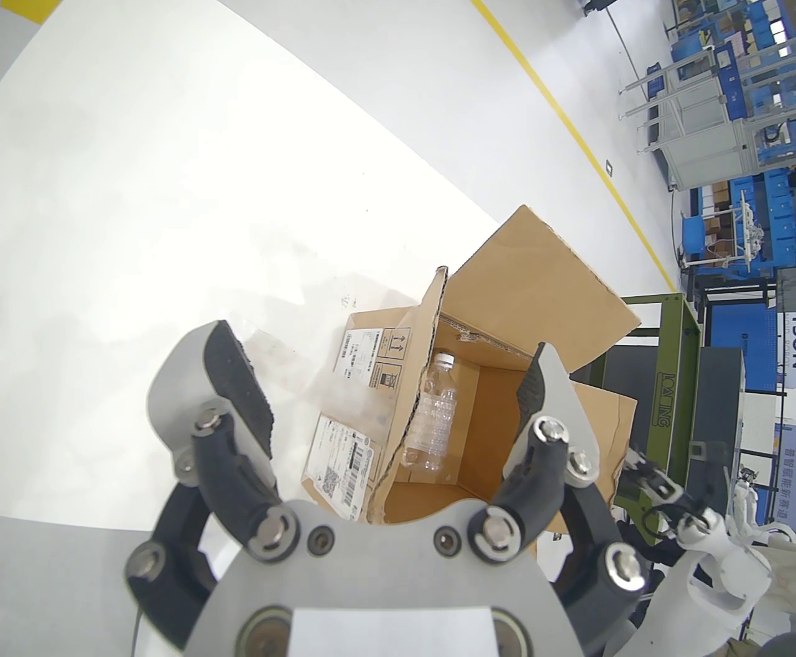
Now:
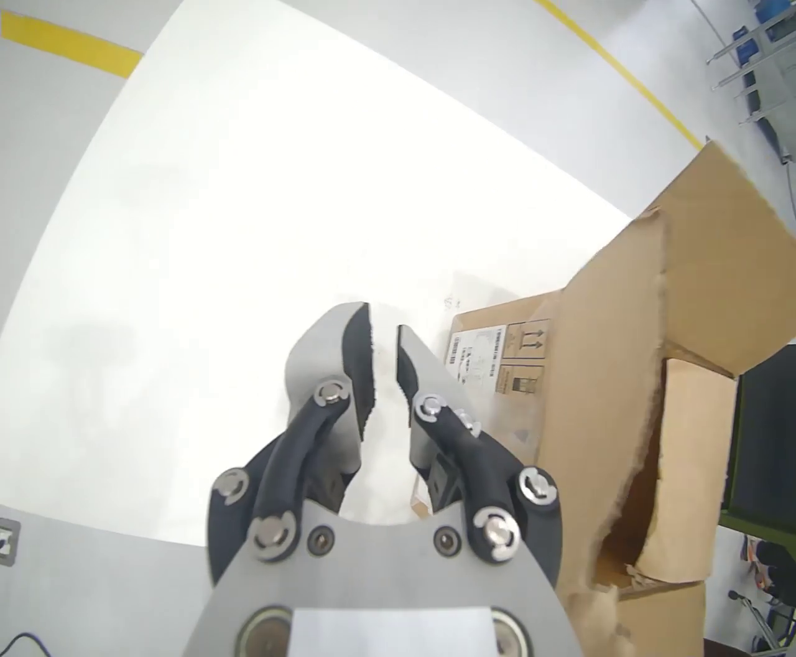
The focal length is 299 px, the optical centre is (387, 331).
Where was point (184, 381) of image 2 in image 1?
[68, 369]
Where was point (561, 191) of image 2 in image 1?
[456, 208]
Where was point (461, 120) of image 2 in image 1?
[369, 132]
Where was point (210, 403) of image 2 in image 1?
[96, 392]
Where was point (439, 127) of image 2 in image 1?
[348, 136]
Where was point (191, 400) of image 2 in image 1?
[75, 389]
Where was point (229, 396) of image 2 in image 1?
[116, 385]
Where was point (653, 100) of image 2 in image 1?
[567, 122]
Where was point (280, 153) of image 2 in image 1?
[181, 143]
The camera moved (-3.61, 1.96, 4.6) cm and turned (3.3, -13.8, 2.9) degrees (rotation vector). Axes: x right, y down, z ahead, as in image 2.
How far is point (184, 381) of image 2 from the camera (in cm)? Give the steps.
Match in image 1: (68, 369)
Lens distortion: too large to triangulate
Depth ≈ 27.3 cm
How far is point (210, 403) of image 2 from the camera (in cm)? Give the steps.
Match in image 1: (96, 392)
Lens distortion: too large to triangulate
Depth ≈ 27.9 cm
